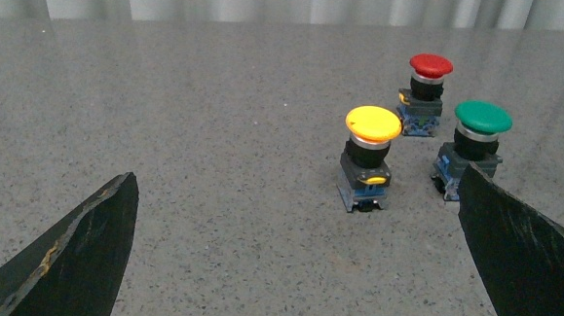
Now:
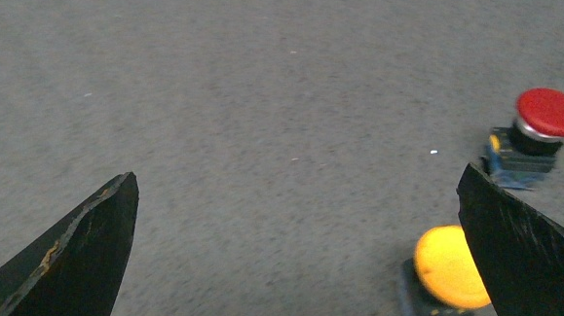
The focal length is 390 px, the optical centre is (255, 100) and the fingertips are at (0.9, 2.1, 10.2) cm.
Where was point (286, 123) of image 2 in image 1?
[249, 104]
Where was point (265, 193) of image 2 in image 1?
[234, 142]
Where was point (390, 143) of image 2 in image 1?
[329, 114]
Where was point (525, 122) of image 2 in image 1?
[417, 70]
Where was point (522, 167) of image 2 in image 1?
[422, 111]
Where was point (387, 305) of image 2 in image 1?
[332, 199]
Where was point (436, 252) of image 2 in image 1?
[360, 114]
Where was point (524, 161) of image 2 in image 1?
[422, 106]
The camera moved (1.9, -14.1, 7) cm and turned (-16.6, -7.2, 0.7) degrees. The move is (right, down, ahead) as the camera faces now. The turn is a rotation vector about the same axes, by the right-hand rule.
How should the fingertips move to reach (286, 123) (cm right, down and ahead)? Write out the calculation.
Same point in image 1: (249, 104)
Lens distortion: small
Corrected for the turn = (249, 104) rotated by (16.6, 7.2, -0.7) degrees = (299, -13)
Disparity in y = -13 - 123 = -136 px
Pixels from centre = -13 - 100 = -113 px
Depth = (focal length * move down - pixels from centre * move ahead) / disparity = (390 * (-14.1) - (-113) * 7) / (-136) = (-5499 - (-791)) / (-136) = -4708 / (-136) = 34.6 cm
Right of the camera = (x - centre x) * depth / focal length = (286 - 255) * 34.6 / 390 = 2.8 cm
Down from the camera = (y - centre y) * depth / focal length = (123 - 100) * 34.6 / 390 = 2.0 cm
From the fingertips = (right, down, depth) - fingertips = (2.8, 2.0, 34.6) - (0.9, 2.1, 10.2) = (1.9, -0.1, 24.4) cm
Between the fingers? no
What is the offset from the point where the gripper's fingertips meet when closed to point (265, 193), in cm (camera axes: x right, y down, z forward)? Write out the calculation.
Same point in image 1: (234, 142)
Lens distortion: small
Corrected for the turn = (234, 142) rotated by (16.6, 7.2, -0.7) degrees = (283, 28)
Disparity in y = 28 - 193 = -165 px
Pixels from centre = 28 - 100 = -72 px
Depth = (focal length * move down - pixels from centre * move ahead) / disparity = (390 * (-14.1) - (-72) * 7) / (-165) = (-5499 - (-504)) / (-165) = -4995 / (-165) = 30.3 cm
Right of the camera = (x - centre x) * depth / focal length = (265 - 255) * 30.3 / 390 = 0.8 cm
Down from the camera = (y - centre y) * depth / focal length = (193 - 100) * 30.3 / 390 = 7.2 cm
From the fingertips = (right, down, depth) - fingertips = (0.8, 7.2, 30.3) - (0.9, 2.1, 10.2) = (-0.1, 5.1, 20.1) cm
Between the fingers? no
